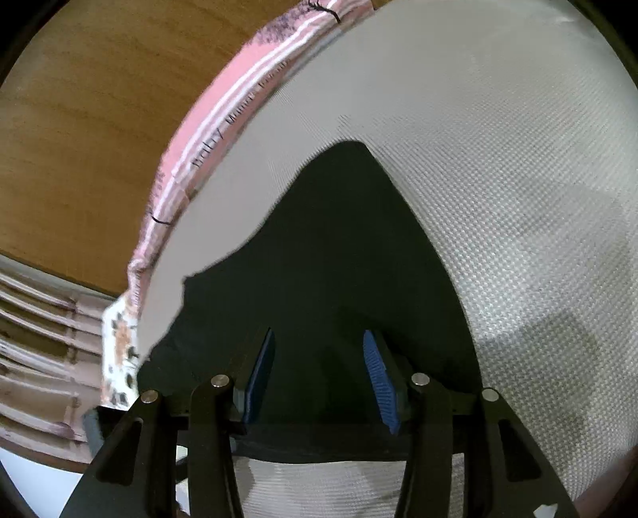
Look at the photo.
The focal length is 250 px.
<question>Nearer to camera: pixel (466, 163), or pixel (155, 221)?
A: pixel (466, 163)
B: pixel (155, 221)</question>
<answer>A</answer>
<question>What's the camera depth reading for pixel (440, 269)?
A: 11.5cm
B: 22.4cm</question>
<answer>A</answer>
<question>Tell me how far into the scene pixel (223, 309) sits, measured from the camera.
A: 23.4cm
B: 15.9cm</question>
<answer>A</answer>
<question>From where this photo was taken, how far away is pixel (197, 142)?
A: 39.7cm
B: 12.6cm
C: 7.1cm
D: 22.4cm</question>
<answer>A</answer>
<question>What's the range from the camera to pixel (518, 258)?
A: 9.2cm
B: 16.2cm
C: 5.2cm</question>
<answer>A</answer>
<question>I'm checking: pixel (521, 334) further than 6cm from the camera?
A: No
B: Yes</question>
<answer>B</answer>
